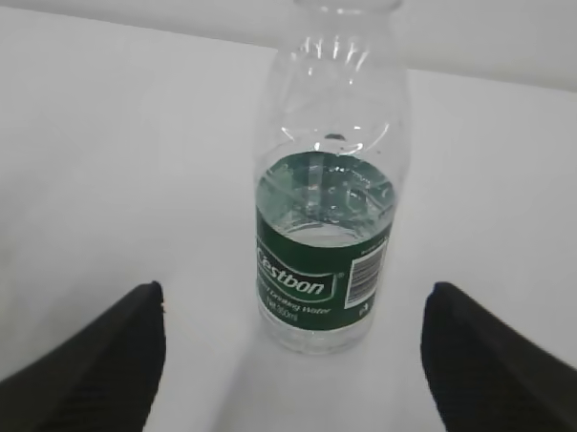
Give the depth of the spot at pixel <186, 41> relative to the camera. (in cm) 52.3 cm
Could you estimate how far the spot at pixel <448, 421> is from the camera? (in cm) 10.5 cm
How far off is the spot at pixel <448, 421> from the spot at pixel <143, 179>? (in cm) 28.7 cm
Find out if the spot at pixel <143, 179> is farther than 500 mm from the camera no
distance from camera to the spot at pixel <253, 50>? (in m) 0.508 m
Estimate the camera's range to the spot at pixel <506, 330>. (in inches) 3.6 in
